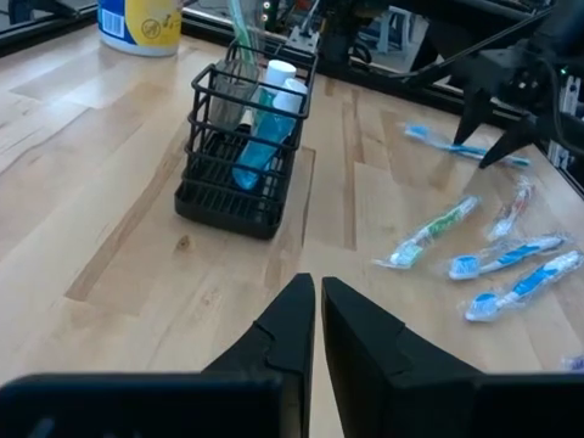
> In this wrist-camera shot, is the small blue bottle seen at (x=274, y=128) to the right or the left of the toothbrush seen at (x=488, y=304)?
left
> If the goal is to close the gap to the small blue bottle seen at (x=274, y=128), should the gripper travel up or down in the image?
up
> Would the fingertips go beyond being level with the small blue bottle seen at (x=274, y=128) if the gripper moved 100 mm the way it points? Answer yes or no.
No.
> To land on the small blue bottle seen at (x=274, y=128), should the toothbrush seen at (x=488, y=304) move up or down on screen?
up
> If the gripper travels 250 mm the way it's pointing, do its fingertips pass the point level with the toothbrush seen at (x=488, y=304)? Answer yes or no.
Yes.
